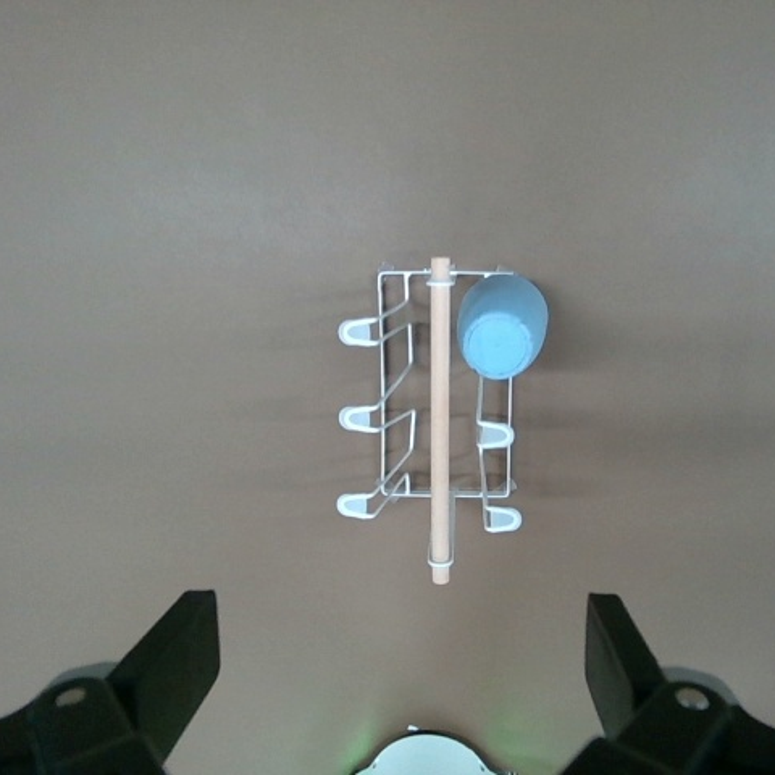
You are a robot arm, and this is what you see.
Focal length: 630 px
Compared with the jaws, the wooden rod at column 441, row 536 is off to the right.
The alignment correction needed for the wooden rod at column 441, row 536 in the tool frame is 1.0 cm to the right and 7.6 cm down.
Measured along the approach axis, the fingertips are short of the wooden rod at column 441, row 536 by 31.4 cm.
